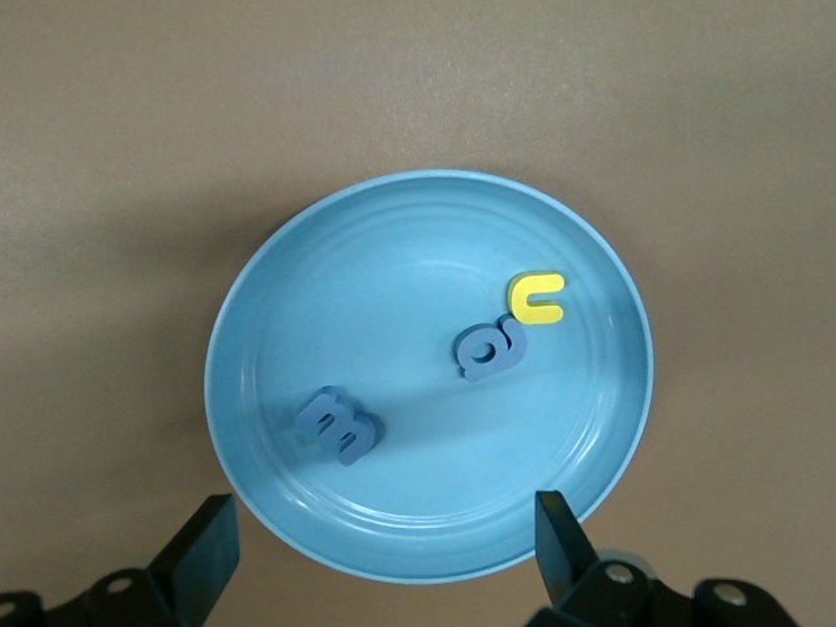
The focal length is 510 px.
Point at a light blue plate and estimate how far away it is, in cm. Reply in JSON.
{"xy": [263, 328], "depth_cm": 21.8}
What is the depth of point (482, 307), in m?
0.231
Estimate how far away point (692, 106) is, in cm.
21.6
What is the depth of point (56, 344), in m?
0.223
